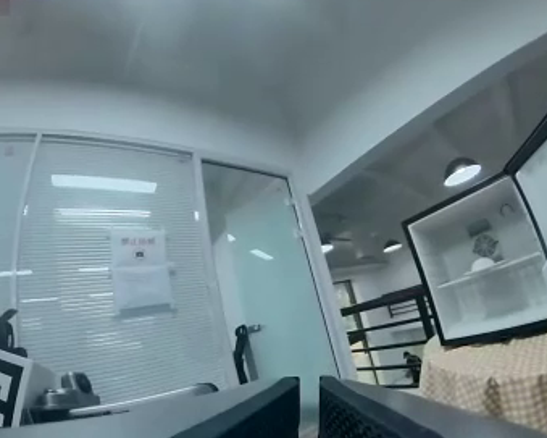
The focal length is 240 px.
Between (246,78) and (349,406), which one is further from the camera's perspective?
(246,78)

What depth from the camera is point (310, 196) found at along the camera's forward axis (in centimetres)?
246.5

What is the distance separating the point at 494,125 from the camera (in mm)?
2470

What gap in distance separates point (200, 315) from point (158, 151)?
47.16 inches

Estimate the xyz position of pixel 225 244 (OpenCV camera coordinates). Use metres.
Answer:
(-0.374, 0.193, 1.874)

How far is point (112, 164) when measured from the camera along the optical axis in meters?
1.509

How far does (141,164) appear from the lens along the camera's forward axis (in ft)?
5.336

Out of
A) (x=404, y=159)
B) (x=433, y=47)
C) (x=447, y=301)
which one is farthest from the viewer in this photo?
(x=404, y=159)

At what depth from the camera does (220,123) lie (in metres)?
2.201

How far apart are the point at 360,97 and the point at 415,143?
149.2 centimetres

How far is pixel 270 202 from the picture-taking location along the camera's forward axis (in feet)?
7.504

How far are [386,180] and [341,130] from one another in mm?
1873

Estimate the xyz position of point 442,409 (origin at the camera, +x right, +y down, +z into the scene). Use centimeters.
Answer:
(5.6, 6.2, 5.4)

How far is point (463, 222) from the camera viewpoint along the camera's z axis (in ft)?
2.530

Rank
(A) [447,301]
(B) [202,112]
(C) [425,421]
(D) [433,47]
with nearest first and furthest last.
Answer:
(C) [425,421]
(A) [447,301]
(D) [433,47]
(B) [202,112]

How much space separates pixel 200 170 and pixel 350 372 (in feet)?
6.573

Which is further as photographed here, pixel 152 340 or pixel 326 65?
pixel 326 65

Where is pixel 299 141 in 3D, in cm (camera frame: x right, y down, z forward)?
(27.5, -86.8, 271.1)

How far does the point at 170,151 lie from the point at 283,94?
1.780 meters

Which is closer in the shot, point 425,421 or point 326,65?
point 425,421

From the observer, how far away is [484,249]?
0.690 m

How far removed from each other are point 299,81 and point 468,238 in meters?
2.660

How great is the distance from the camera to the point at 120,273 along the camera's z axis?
48.72 inches
